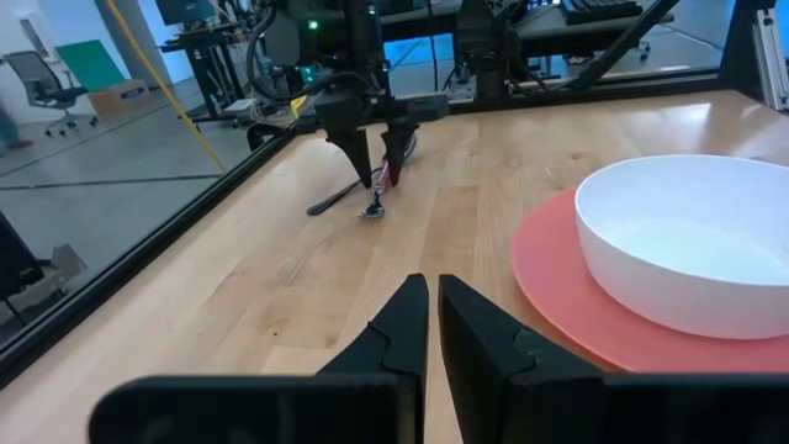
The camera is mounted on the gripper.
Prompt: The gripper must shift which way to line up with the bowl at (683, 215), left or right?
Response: The bowl at (683, 215)? right.

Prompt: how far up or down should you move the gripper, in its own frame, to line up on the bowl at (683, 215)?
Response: It's 0.047m down in the gripper's frame.

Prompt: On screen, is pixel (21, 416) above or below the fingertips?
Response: In the camera image, pixel (21, 416) is below the fingertips.

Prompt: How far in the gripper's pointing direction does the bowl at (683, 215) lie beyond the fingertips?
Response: 0.211m more.

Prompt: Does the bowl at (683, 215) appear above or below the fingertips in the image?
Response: In the image, the bowl at (683, 215) is above the fingertips.

